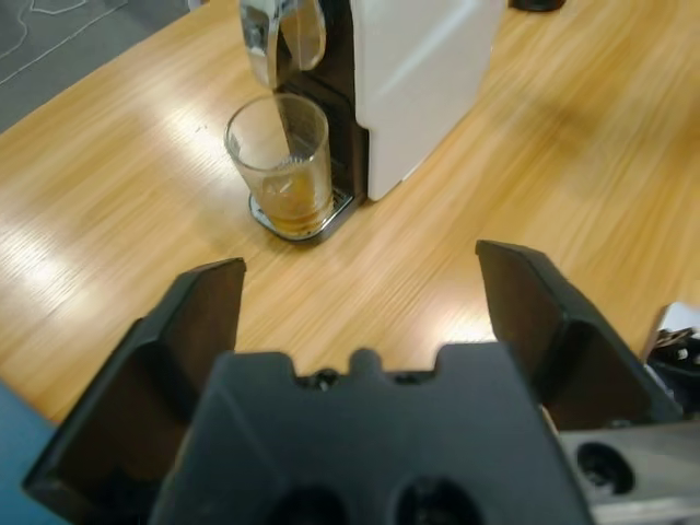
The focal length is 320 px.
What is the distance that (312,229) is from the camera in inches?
11.24

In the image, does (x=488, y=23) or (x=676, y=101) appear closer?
(x=488, y=23)

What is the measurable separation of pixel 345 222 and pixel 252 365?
0.27 metres

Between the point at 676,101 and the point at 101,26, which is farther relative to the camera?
the point at 101,26

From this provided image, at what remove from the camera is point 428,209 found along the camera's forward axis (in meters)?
0.33

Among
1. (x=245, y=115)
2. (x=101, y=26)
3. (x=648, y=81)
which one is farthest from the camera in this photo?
(x=101, y=26)

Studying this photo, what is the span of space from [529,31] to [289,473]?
586 mm

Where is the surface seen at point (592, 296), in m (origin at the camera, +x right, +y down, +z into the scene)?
(0.210, 0.012, 0.289)

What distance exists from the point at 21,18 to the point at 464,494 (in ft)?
10.12

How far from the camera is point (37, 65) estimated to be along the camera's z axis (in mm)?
1569

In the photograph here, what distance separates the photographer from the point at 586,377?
0.07m

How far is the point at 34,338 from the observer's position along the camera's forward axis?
27.3cm

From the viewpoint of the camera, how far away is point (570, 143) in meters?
0.36

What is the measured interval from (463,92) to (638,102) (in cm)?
24.4

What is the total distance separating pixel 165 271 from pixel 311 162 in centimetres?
17.9

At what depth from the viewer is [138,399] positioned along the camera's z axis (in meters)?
0.07

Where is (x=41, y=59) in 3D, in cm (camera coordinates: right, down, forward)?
(-163.5, -115.8, 158.7)

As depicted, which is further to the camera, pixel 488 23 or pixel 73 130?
pixel 73 130

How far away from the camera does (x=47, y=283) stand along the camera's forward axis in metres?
0.29

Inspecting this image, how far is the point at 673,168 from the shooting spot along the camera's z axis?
345 millimetres

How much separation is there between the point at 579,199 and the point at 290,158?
0.29 metres

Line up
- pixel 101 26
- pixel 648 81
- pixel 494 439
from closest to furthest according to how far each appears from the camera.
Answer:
pixel 494 439
pixel 648 81
pixel 101 26

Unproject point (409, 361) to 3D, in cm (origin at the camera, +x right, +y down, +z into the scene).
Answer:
(4.3, 6.4, 26.8)
